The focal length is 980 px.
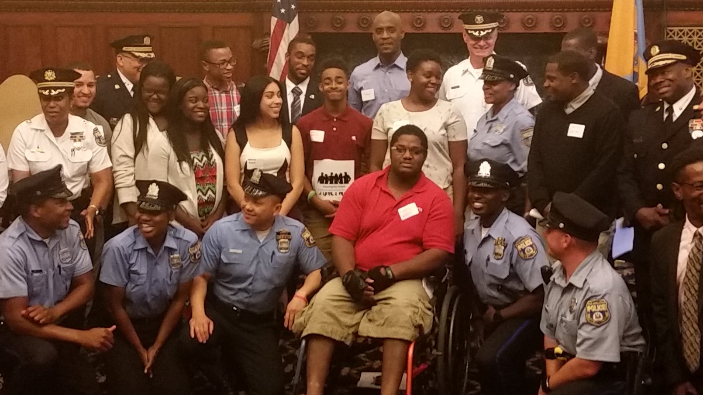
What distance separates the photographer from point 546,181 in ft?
17.1

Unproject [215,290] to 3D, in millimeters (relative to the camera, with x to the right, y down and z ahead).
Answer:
(-702, 475, 5064)

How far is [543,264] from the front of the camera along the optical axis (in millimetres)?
4656

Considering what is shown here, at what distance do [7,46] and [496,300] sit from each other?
582cm

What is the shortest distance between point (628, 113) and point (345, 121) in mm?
1648

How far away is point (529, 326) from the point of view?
4.57m

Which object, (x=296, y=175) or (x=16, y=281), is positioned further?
(x=296, y=175)

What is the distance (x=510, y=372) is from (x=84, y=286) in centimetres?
206

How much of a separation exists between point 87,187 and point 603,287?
287cm

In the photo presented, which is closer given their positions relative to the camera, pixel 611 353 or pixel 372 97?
pixel 611 353

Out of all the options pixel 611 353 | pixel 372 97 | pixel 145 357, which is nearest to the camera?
pixel 611 353

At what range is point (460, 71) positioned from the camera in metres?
6.39

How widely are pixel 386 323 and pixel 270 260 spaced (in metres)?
0.76

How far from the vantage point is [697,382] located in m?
3.98

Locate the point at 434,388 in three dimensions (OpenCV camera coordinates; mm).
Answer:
(421, 975, 5096)

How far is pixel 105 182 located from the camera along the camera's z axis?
536 centimetres

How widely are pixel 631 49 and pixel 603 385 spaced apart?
13.1ft

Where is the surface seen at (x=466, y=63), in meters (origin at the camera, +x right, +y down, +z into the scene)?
(0.75, -0.88, 6.42)

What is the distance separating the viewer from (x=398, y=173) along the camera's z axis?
187 inches

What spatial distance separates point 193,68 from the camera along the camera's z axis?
8556 mm

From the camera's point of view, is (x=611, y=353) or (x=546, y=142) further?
(x=546, y=142)

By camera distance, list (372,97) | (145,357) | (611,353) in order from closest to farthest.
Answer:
(611,353) → (145,357) → (372,97)

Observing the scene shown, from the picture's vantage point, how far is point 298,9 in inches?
312
